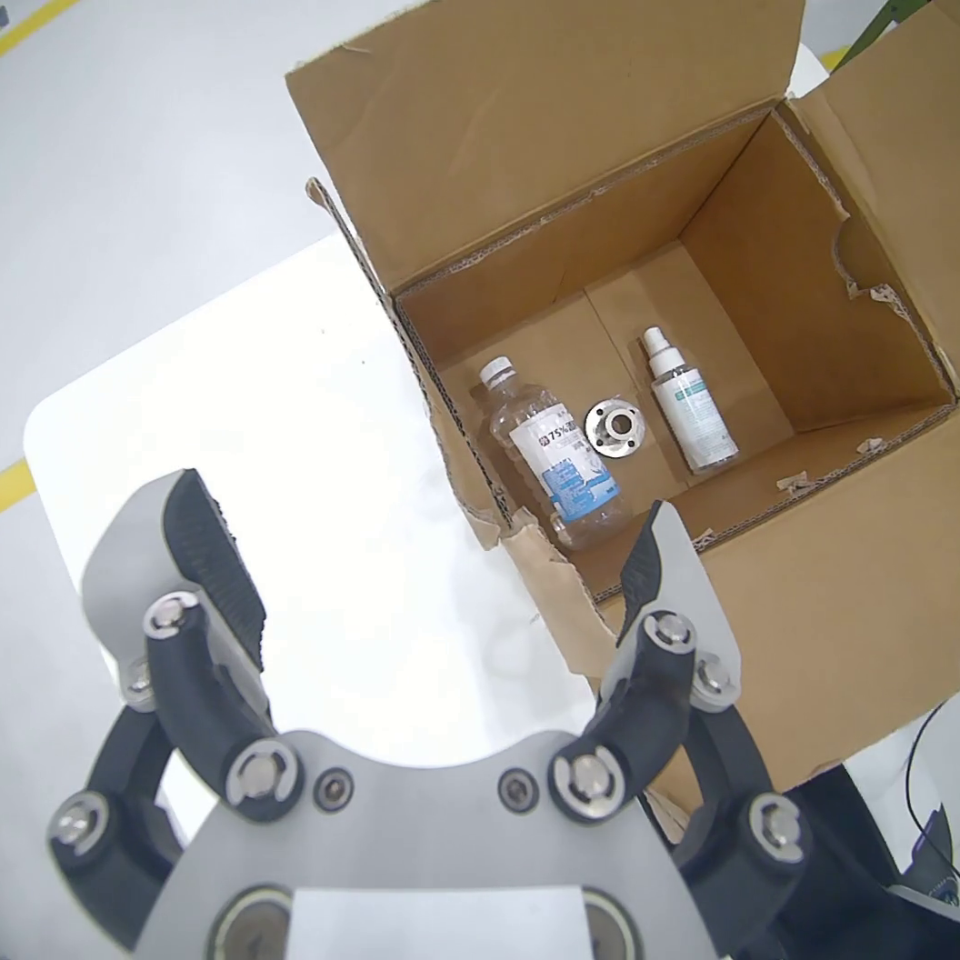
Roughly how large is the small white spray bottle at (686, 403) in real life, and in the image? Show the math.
True span ~ 13.9 cm
Edges: (649, 328), (717, 465)
Span in pixels = sqrt((717 - 649)**2 + (465 - 328)**2) = 153 px
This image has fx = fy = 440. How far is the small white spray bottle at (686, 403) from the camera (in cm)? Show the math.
Depth = focal length * true span / span in pixels = 440 * 13.9 / 153 = 40.0 cm
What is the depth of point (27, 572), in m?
1.128
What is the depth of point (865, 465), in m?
0.250
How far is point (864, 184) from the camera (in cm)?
25.1
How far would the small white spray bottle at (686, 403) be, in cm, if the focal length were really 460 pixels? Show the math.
Depth = focal length * true span / span in pixels = 460 * 13.9 / 153 = 41.8 cm
